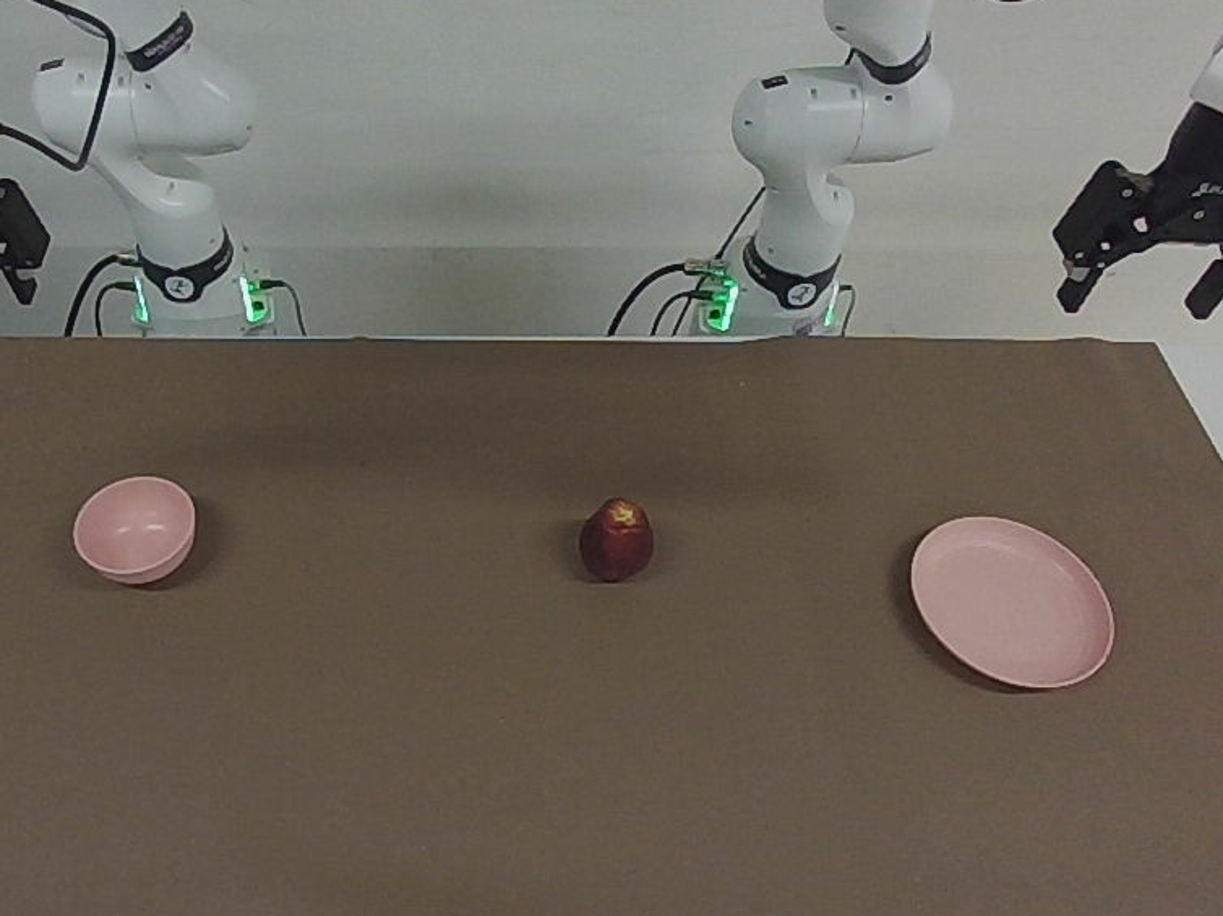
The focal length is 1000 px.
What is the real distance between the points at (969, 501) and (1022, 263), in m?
1.135
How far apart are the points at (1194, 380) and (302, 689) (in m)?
1.130
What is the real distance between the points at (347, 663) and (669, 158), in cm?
120.9
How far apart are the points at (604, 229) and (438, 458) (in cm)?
94.5
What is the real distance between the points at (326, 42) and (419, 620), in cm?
105.8
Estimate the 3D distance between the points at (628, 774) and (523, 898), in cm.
15.2
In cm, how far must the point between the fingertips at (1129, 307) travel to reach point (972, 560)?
40.7
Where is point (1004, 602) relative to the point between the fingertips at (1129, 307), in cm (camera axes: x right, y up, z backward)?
8.8, -23.1, -32.4
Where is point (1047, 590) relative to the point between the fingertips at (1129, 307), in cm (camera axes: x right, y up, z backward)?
13.6, -22.0, -33.3
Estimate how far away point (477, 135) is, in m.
1.726
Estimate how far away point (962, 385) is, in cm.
120.5
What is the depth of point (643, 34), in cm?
158.6
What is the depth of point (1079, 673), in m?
0.964
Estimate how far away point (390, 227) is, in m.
1.880
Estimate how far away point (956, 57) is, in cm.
162.6
